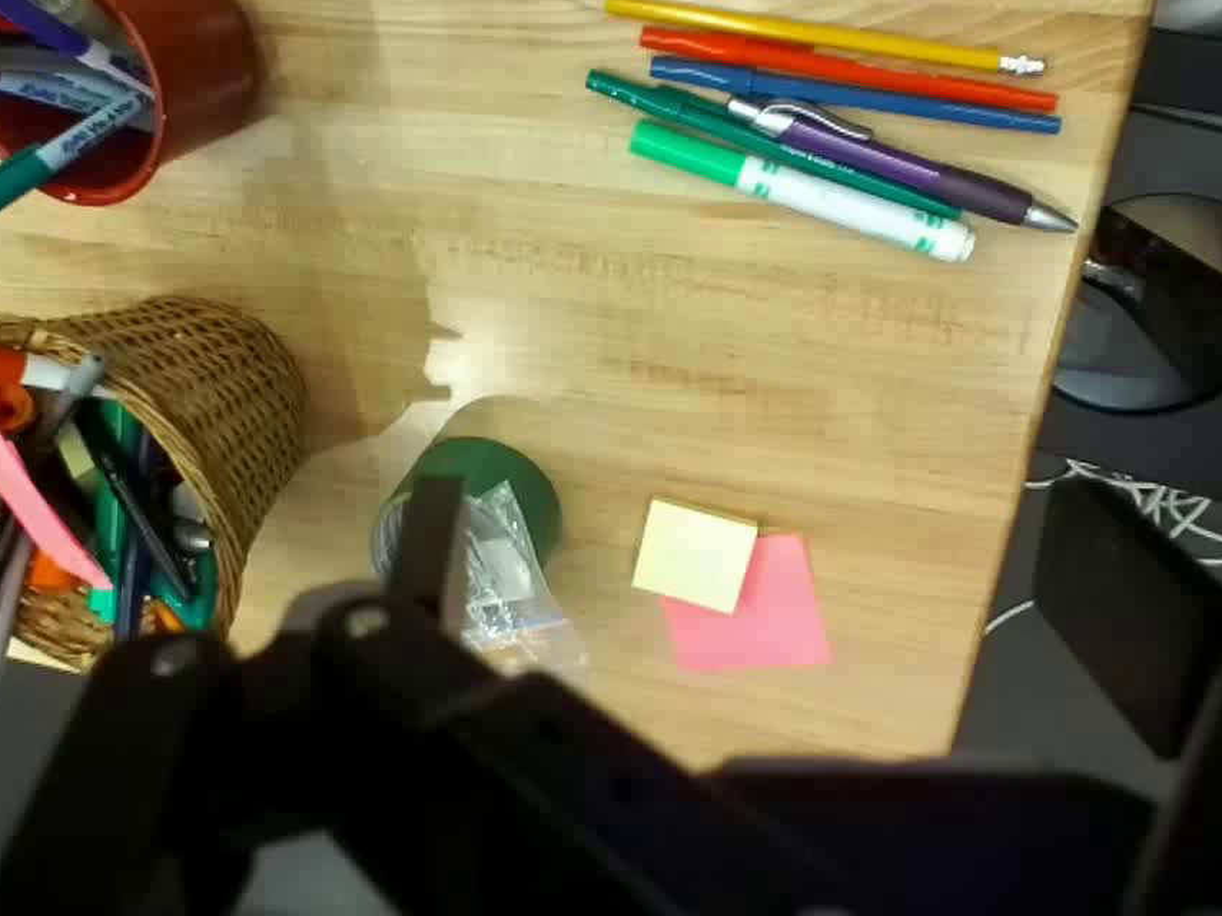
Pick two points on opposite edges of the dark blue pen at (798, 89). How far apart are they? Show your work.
Real span ≈ 15.1 cm
Opposite edges: (652, 66), (1059, 131)
Span in the image = √((1059 − 652)² + (131 − 66)²) = 412 px
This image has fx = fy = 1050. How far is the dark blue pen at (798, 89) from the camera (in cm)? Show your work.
Distance from the camera = focal length × real span / span in the image = 1050 × 15.1 / 412 = 38.5 cm
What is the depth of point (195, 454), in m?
0.41
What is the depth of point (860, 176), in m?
0.41
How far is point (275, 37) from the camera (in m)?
0.44
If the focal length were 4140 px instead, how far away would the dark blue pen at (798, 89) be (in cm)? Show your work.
Distance from the camera = focal length × real span / span in the image = 4140 × 15.1 / 412 = 151.7 cm
